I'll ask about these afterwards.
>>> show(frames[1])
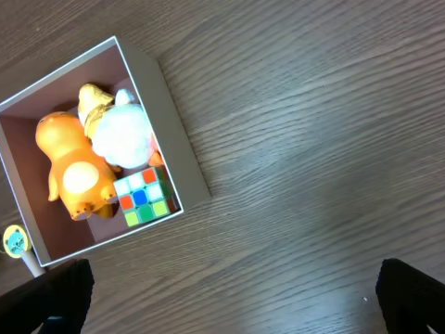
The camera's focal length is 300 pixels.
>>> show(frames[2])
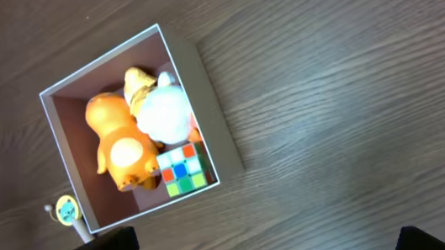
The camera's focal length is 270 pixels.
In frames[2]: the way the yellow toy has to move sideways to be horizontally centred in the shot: right.
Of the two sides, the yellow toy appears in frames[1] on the left.
